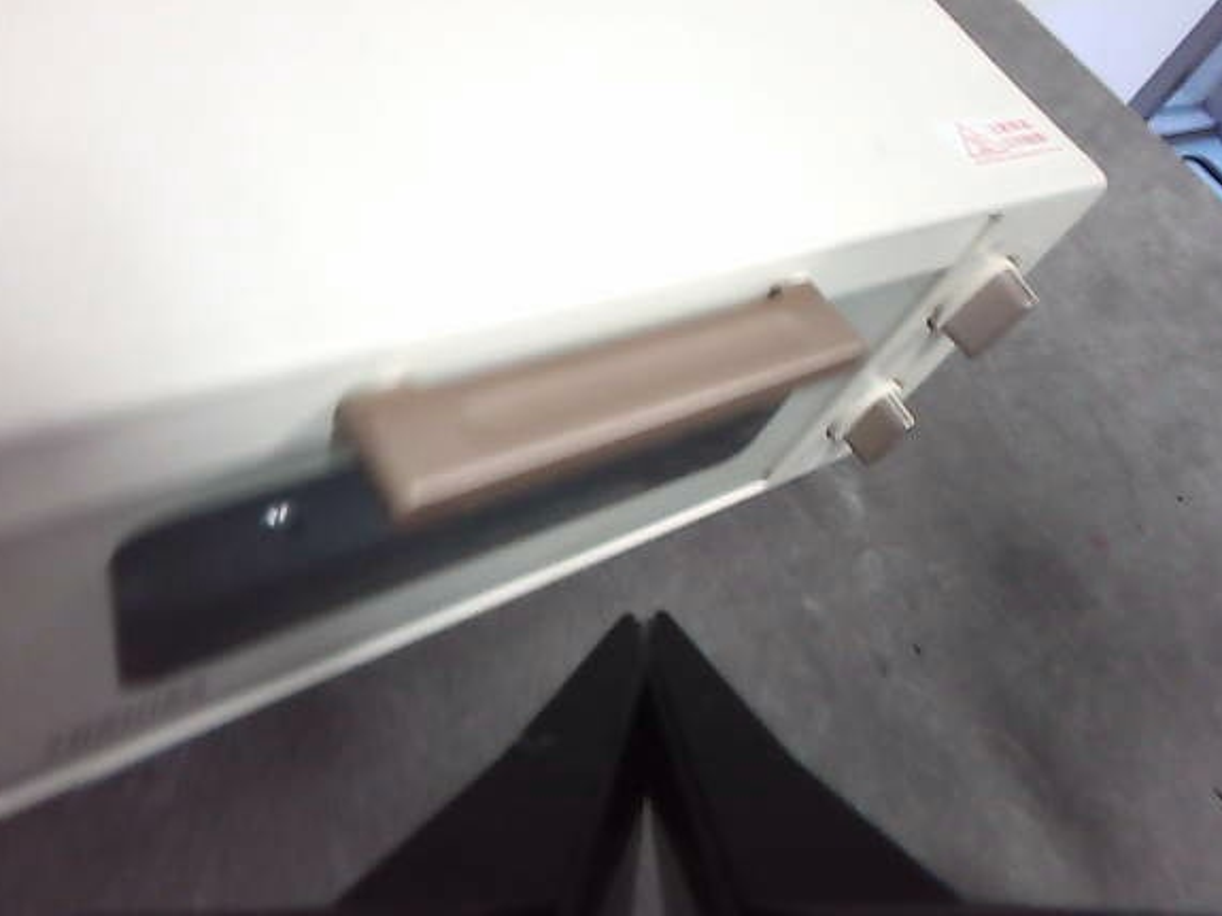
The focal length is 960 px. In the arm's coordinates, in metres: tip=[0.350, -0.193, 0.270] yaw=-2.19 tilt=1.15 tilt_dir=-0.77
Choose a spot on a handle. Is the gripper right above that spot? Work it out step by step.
Handle: pixel (598, 402)
Going straight down, the gripper lands: below the picture
Offset right in the picture ≈ 0.002 m
Offset up in the picture ≈ 0.082 m
Picture right, in the arm's axes = (cos(yaw), sin(yaw)) = (cos(-2.19), sin(-2.19)) = (-0.580, -0.814)
Picture up, in the arm's axes = (-sin(yaw), cos(yaw)) = (0.814, -0.580)
Move = offset right * picture right + offset up * picture up = 0.002 * (-0.580, -0.814) + 0.082 * (0.814, -0.580) = (0.066, -0.049) m
New position = tip + move = (0.350, -0.193) + (0.066, -0.049) = (0.416, -0.242) m
Distance to move = sqrt(0.066^2 + (-0.049)^2) = 0.082 m
Lined up (within 0.02 m)? 0.082 >= 0.02, so no
